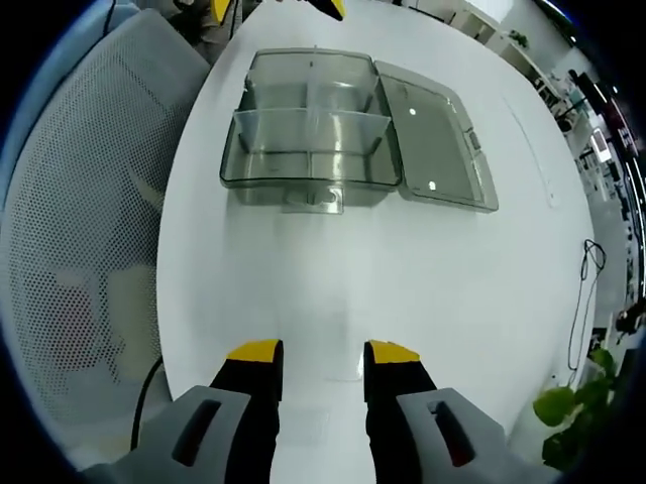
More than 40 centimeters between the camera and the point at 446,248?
No.

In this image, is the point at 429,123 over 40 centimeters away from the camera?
No.

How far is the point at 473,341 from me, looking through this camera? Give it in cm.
16.1 centimeters.

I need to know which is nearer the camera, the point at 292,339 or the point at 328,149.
The point at 292,339.

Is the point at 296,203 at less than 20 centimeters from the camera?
Yes.

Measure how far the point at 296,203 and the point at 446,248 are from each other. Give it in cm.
13.8 centimeters.

